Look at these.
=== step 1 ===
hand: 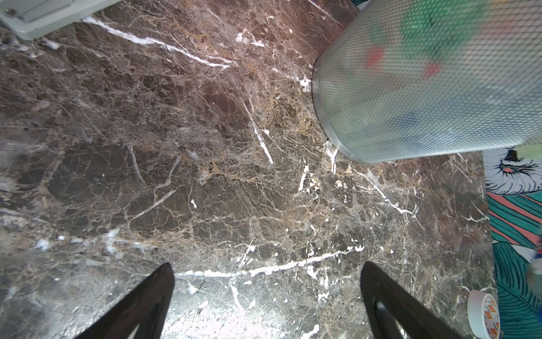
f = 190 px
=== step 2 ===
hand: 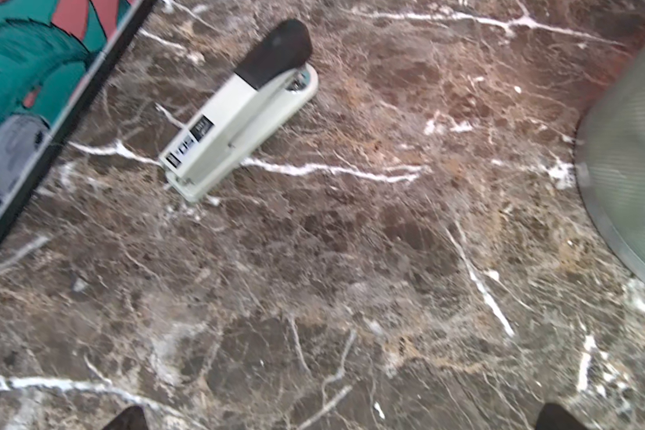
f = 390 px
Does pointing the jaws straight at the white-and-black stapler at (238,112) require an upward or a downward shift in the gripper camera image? up
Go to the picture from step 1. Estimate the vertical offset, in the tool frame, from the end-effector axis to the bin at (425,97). 5.7 cm up
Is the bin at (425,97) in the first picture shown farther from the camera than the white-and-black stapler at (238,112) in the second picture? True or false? false
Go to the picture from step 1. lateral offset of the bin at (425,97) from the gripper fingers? 16.7 cm to the right
